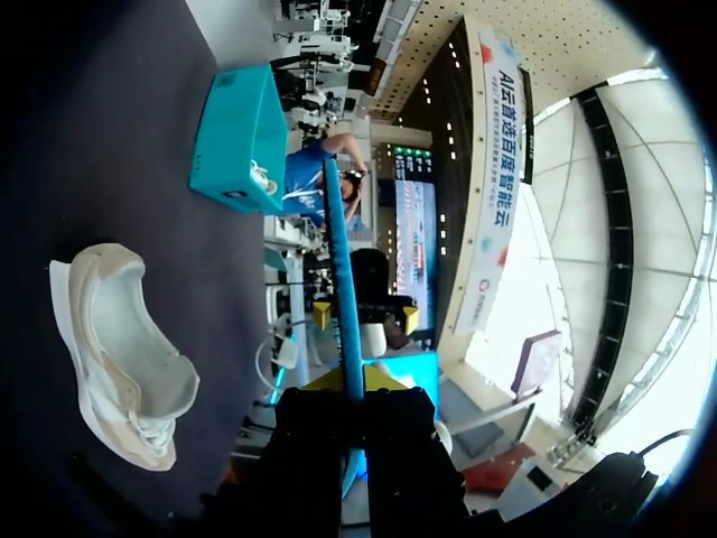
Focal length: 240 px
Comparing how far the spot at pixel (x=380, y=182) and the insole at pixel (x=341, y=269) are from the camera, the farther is the spot at pixel (x=380, y=182).
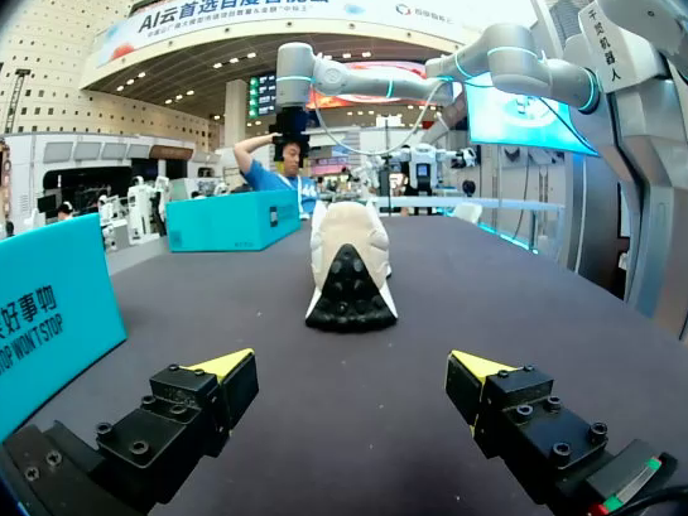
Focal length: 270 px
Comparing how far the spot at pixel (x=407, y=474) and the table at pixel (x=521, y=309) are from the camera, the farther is the table at pixel (x=521, y=309).
